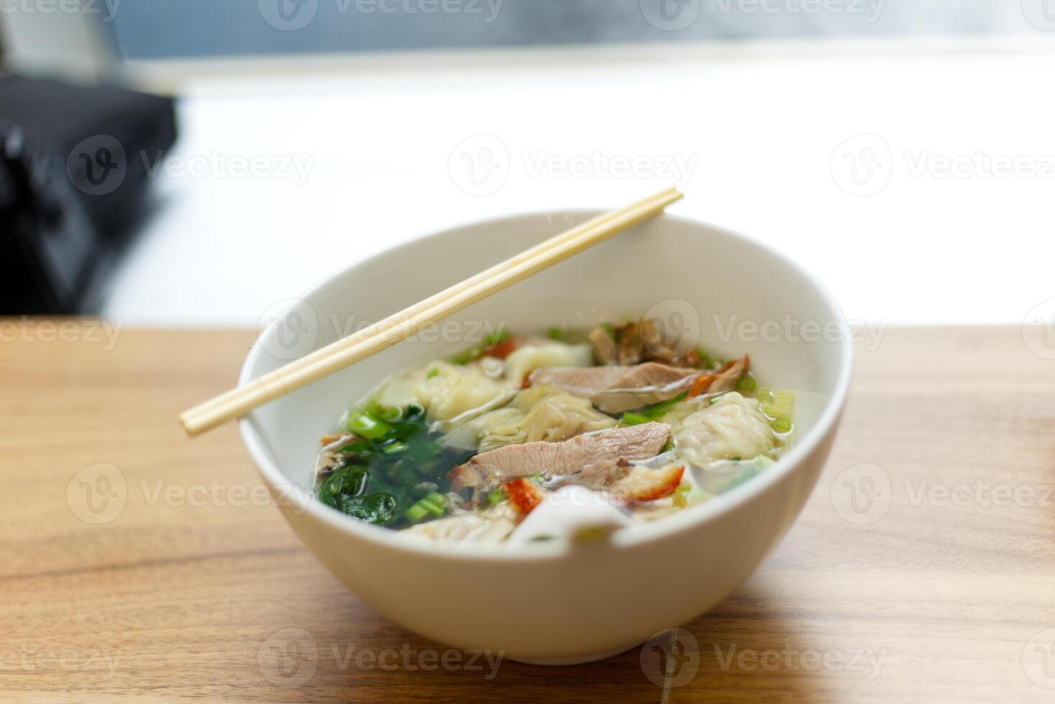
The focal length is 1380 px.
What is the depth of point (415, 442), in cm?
49.0
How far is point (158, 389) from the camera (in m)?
0.559
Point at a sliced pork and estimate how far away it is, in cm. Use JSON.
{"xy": [560, 456], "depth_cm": 45.8}
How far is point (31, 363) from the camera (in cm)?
58.5
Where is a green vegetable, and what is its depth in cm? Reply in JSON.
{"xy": [392, 468], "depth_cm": 47.5}
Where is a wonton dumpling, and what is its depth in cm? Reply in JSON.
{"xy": [538, 419], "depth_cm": 48.0}
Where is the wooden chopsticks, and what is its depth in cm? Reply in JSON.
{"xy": [420, 315], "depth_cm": 45.9}
